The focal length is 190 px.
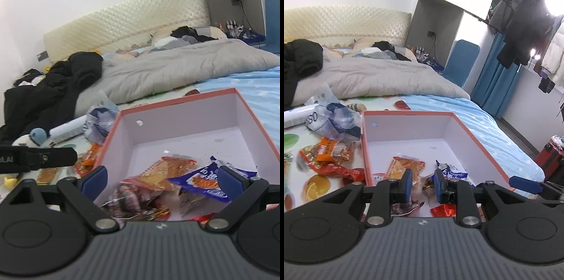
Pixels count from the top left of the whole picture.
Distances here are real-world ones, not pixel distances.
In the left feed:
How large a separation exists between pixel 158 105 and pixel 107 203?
10.76 inches

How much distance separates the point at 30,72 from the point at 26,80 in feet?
0.675

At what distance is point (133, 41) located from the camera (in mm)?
1766

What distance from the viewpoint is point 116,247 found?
0.049 metres

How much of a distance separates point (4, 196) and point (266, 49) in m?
1.975

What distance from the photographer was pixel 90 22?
166.2cm

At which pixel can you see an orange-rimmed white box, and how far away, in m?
[177,103], 0.460 m

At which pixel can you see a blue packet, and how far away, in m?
(201, 179), 0.307 m

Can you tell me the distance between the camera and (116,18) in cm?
164.8

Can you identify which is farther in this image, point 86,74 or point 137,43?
point 137,43

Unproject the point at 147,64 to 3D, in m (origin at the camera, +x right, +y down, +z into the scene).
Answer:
(0.030, -0.374, 0.908)

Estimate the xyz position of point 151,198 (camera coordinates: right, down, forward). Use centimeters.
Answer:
(2.0, 10.9, 34.9)

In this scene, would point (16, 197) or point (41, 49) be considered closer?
point (16, 197)

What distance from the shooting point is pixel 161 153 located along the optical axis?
0.488m

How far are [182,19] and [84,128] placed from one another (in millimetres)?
1636

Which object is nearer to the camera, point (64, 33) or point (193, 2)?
point (193, 2)

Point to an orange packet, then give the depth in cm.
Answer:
(172, 166), 41.4 cm

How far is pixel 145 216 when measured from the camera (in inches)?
11.95

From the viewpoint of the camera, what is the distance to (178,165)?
1.342 ft

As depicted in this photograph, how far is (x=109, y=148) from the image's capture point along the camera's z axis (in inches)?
15.93
